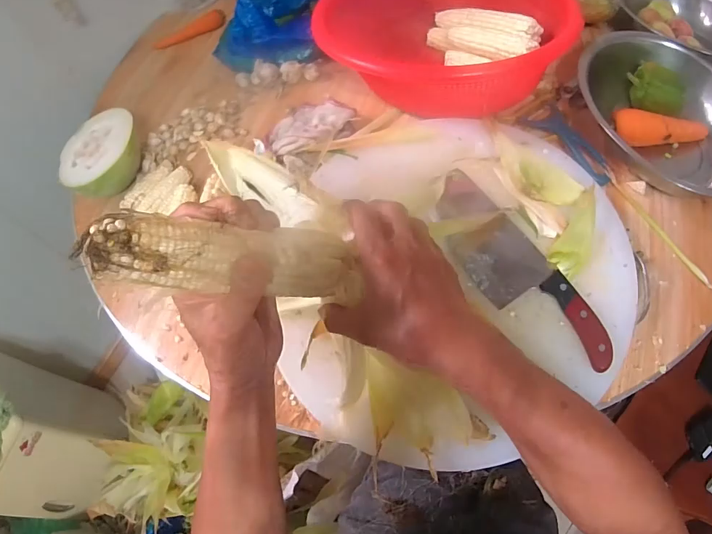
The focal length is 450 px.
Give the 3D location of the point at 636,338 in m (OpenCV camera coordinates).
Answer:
(0.315, 0.077, 0.425)

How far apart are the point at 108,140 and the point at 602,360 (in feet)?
2.364

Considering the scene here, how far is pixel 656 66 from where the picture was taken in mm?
480

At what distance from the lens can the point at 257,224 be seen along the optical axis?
29.7 centimetres

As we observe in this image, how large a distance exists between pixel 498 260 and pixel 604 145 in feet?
0.820

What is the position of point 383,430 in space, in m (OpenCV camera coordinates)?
(0.028, 0.156, 0.408)

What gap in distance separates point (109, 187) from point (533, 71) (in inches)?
24.19

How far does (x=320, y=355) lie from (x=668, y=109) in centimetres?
59.6

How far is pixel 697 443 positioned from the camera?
0.582 metres

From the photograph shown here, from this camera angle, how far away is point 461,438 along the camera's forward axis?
1.276 ft

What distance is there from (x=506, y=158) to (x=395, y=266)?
0.266m

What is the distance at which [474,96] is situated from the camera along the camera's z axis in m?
0.503

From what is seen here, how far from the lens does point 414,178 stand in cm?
52.0

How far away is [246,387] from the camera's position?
0.313 metres

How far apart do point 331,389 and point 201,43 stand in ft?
2.474

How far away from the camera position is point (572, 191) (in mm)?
474

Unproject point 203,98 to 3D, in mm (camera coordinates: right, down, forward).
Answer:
(-263, -300, 717)

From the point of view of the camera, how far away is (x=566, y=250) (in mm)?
445
